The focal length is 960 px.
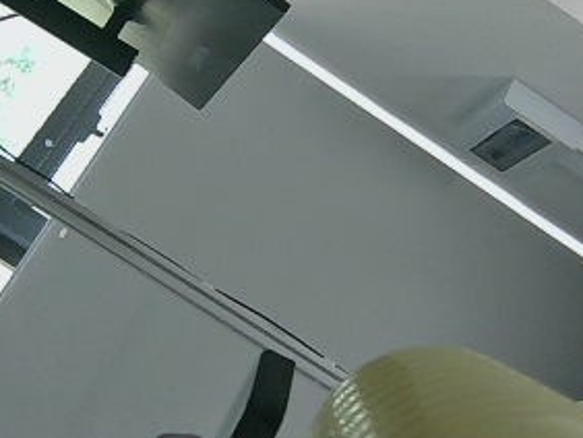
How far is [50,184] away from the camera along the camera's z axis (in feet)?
4.359

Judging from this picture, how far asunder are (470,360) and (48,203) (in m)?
1.091

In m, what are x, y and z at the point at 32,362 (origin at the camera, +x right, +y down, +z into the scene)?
(-0.660, 0.364, 2.461)

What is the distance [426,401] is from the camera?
260 mm

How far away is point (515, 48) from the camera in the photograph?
8.244 ft

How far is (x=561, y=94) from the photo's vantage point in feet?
8.477

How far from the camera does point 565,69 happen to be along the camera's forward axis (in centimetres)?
250.0

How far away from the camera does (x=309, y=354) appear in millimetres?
1379

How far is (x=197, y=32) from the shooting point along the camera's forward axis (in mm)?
1113

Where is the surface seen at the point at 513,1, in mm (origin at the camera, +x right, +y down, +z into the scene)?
(552, -542, 2376)

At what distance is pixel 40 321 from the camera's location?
2.487 meters

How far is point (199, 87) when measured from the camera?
4.391 ft

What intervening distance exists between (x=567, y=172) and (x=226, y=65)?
187.4cm

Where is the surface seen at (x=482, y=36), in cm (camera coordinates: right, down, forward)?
(50.4, -48.3, 252.8)
